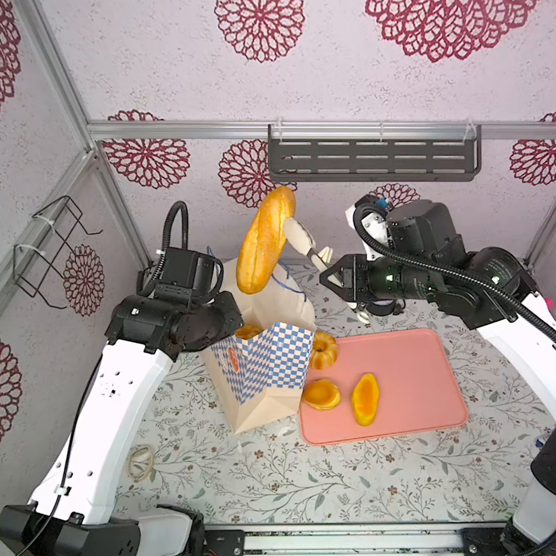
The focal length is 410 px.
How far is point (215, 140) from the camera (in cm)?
98.6
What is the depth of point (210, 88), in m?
0.891
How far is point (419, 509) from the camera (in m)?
0.807
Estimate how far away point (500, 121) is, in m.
0.949
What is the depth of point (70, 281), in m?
0.916
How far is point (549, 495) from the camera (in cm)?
54.4
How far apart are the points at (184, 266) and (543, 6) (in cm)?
83.1
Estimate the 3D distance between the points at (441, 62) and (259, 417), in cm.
84.1
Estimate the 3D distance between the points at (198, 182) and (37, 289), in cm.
48.2
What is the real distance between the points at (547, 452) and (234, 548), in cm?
57.6
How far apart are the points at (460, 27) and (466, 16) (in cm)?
1.9
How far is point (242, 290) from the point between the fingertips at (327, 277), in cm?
17.9
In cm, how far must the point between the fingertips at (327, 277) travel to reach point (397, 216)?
20.5
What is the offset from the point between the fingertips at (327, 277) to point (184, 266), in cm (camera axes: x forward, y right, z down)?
-11.2, -18.7, -0.9
